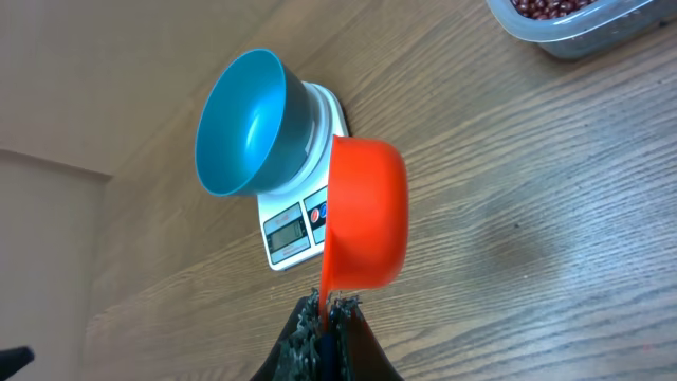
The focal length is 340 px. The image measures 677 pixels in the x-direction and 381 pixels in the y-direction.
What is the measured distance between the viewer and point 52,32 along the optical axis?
560mm

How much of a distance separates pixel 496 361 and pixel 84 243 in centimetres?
100.2

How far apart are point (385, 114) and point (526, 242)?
0.625 ft

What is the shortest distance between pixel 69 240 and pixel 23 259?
9.6cm

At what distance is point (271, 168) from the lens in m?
0.338

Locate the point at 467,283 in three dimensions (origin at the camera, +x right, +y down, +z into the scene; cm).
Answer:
(10.8, 7.7, 28.1)

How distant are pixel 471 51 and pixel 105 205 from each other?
1003mm

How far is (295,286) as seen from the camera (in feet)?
1.327

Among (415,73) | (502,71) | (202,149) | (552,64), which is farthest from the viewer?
(202,149)

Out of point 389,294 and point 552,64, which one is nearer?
point 552,64

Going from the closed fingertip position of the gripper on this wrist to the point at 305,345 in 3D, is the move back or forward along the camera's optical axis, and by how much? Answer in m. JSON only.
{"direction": "back", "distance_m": 0.029}

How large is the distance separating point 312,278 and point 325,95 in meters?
0.214

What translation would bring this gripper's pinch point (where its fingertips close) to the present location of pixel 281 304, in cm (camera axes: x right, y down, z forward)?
(-6.4, 10.4, 31.8)

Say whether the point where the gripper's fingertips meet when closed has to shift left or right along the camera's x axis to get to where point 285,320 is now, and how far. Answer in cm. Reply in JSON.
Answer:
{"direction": "left", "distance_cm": 6.0}

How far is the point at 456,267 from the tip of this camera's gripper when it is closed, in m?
0.222

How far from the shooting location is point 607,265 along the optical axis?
0.225 metres

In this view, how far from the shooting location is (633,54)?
0.241m

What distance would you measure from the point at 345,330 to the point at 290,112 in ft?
0.924

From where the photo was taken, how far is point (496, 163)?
286mm

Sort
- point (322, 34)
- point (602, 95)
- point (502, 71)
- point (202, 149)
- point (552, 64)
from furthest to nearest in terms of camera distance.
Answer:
1. point (322, 34)
2. point (202, 149)
3. point (502, 71)
4. point (552, 64)
5. point (602, 95)

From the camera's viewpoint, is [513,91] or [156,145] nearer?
[513,91]

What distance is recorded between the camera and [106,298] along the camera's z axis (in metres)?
0.786

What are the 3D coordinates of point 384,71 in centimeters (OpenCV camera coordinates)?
(5.5, -13.3, 38.9)

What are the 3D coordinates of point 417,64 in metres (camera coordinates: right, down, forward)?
(0.086, -0.132, 0.362)

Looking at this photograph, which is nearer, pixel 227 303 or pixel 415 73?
pixel 415 73

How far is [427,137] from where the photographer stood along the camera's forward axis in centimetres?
33.4

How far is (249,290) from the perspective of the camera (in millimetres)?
458
